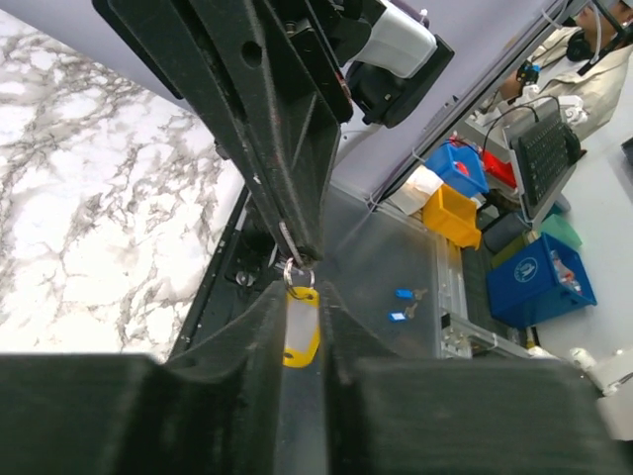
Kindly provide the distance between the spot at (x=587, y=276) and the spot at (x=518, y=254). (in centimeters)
Straight-line distance, the spot at (x=587, y=276) to the spot at (x=518, y=254): 37.5 centimeters.
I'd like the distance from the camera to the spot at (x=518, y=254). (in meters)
Relative to the camera, the spot at (x=518, y=254) sits at a depth of 2.393 meters.
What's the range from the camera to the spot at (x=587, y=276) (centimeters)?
In camera coordinates, the spot at (x=587, y=276) has a depth of 221.2 centimeters.
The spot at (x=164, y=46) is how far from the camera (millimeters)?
The camera is separated from the spot at (x=164, y=46) by 146 millimeters.
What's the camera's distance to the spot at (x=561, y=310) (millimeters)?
The depth of the spot at (x=561, y=310) is 2212 millimeters.
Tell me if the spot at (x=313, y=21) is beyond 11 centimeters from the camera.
yes
